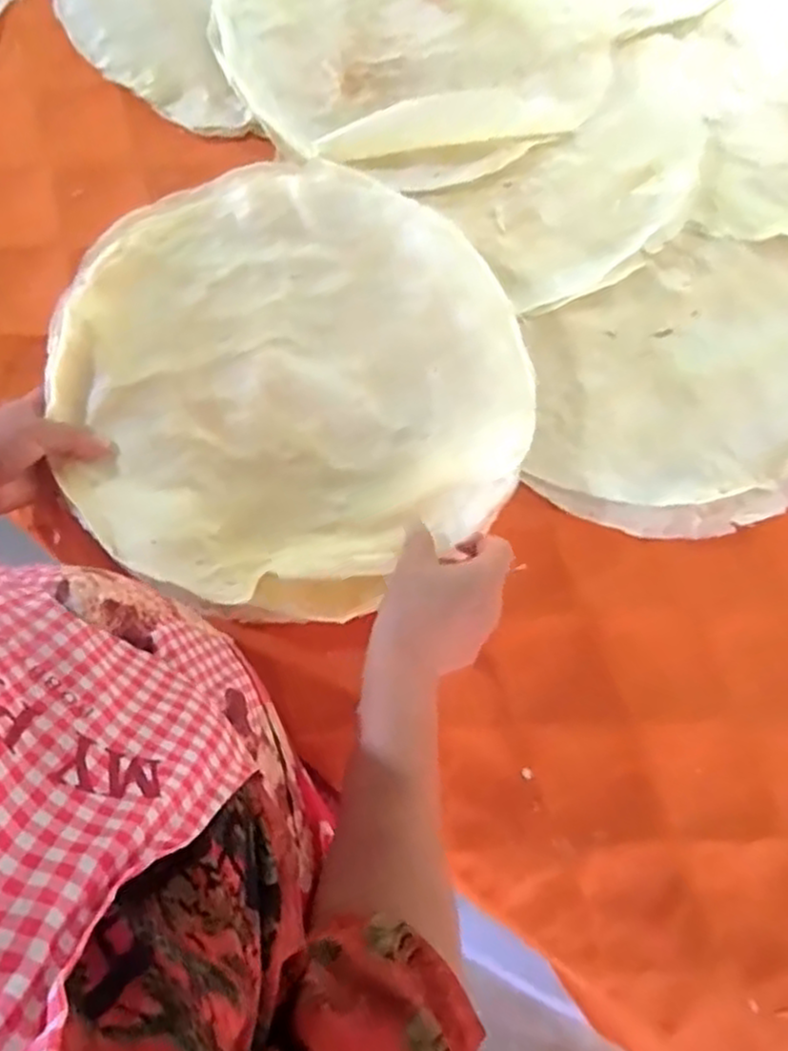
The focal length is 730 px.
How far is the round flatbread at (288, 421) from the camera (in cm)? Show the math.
Edges: (44, 390), (535, 390)
Real size ≈ 39.3 cm
Apparent size = 535 − 44 = 491 px
Depth = focal length × real size ÷ apparent size = 730 × 39.3 ÷ 491 = 58.4 cm
